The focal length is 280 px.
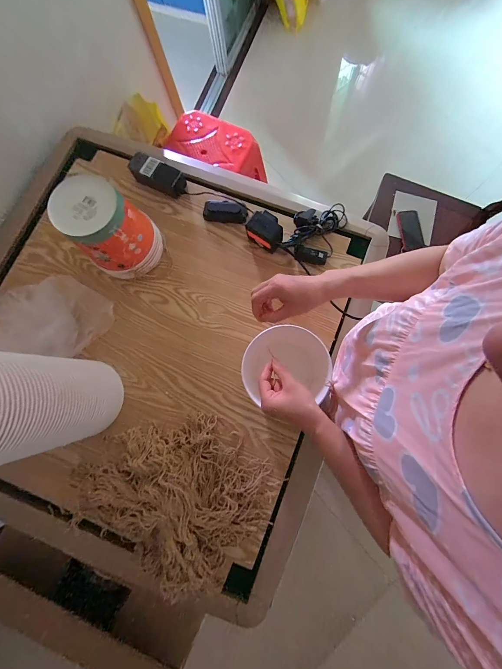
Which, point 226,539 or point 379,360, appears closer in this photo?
point 379,360

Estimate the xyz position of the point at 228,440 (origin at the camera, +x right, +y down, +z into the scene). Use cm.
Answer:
(-4.4, 22.3, 61.5)

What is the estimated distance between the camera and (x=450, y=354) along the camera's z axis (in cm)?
26.5

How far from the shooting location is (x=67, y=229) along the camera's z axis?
532 mm

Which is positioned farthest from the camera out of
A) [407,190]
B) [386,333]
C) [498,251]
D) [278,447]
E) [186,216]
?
[407,190]

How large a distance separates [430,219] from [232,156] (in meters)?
0.751

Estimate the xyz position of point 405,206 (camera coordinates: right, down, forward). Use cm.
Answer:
(58.3, -48.2, 99.1)

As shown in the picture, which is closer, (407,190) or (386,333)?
(386,333)

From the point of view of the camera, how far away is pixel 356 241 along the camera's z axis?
2.193ft

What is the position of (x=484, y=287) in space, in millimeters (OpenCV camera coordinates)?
(225, -46, 252)

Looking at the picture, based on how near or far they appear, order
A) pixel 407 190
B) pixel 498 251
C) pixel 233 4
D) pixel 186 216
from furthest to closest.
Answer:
pixel 233 4, pixel 407 190, pixel 186 216, pixel 498 251

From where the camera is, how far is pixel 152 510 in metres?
0.553

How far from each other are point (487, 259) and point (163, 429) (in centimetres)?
62.0

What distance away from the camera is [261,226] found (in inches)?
24.14

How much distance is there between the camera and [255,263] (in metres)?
0.680

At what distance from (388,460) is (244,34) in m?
2.129

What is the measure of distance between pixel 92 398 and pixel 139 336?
15.8 centimetres

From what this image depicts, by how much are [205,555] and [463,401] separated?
0.553m

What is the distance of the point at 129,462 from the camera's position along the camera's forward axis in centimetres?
59.8

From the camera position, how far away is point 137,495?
0.572 m

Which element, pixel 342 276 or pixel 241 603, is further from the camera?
pixel 241 603

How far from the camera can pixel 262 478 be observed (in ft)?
1.984

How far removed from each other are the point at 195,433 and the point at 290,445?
0.675 feet
